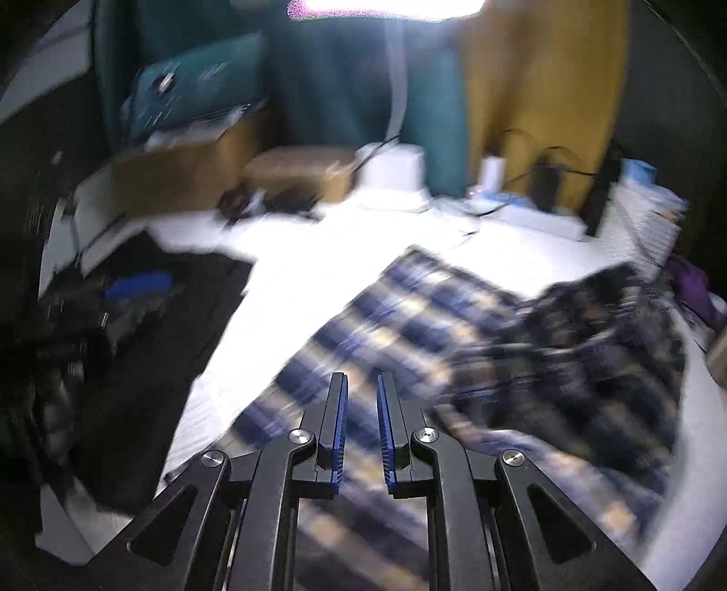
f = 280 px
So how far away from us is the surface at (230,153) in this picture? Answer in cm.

~31.5 centimetres

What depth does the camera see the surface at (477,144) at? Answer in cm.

~31.9 centimetres

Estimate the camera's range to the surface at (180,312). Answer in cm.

~22.0 centimetres

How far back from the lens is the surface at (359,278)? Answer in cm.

~27.4 centimetres

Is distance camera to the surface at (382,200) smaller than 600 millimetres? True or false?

true

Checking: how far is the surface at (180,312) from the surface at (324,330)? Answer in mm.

~138 millimetres

